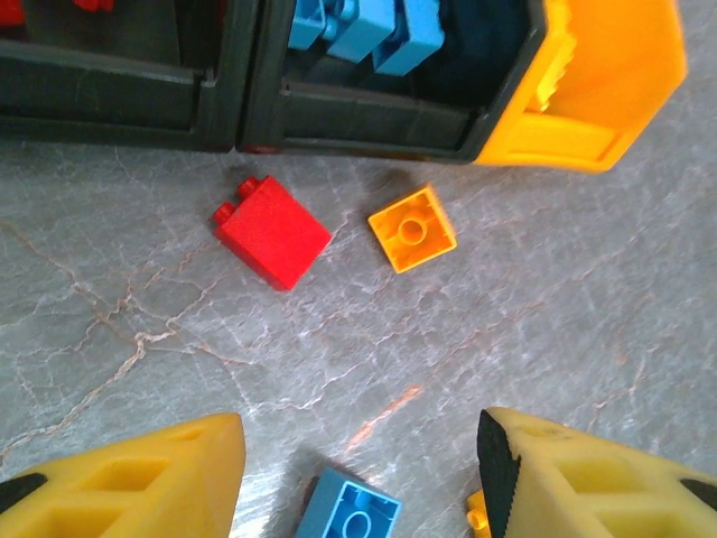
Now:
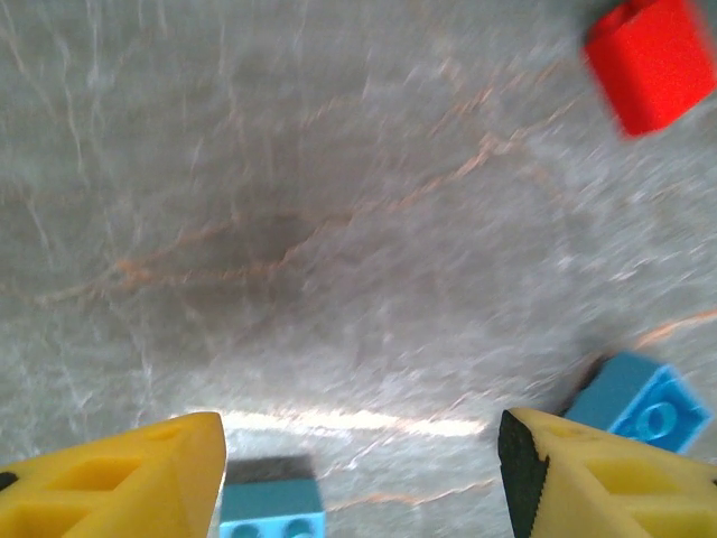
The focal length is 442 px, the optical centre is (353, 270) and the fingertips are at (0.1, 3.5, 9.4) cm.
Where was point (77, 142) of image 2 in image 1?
out of view
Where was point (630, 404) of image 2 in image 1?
[331, 515]
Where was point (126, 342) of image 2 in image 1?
out of view
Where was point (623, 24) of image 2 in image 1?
[233, 212]
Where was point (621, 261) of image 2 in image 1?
[307, 390]
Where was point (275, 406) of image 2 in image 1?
out of view
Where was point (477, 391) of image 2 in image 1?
out of view
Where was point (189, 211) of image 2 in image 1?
out of view
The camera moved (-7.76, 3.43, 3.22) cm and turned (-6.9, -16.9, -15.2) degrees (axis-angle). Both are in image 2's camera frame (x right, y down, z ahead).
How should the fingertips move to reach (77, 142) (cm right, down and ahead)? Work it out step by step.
Match in image 1: out of view, so can't triangulate
Depth ≈ 12.6 cm
Right of the camera = (x - centre x) · depth / focal length = (77 - 353) · 12.6 / 442 = -7.9 cm
Down from the camera = (y - centre y) · depth / focal length = (142 - 270) · 12.6 / 442 = -3.6 cm
Offset = (right, down, depth) - fingertips = (-7.9, -3.6, 12.6) - (0.1, 3.5, 9.4) = (-8.0, -7.1, 3.2) cm
Would closing now pinch that exact spot? no
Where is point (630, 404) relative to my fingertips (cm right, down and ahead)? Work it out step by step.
Match in image 1: (331, 515)
Lens distortion: small
Corrected for the turn = (331, 515) rotated by (6.9, 16.9, 15.2) degrees = (405, 455)
Disparity in x = 405 - 630 = -225 px
Pixels from centre = 405 - 353 = 52 px
Depth = (focal length · move right - pixels from centre · move ahead) / disparity = (442 · (-7.76) - 52 · 3.22) / (-225) = (-3429.92 - 167.44) / (-225) = -3597.36 / (-225) = 16.0 cm
Right of the camera ≈ 10.2 cm
Down from the camera ≈ 4.9 cm
Offset = (right, down, depth) - fingertips = (10.2, 4.9, 16.0) - (0.1, 3.5, 9.4) = (10.1, 1.4, 6.6) cm
Would closing now pinch that exact spot? no
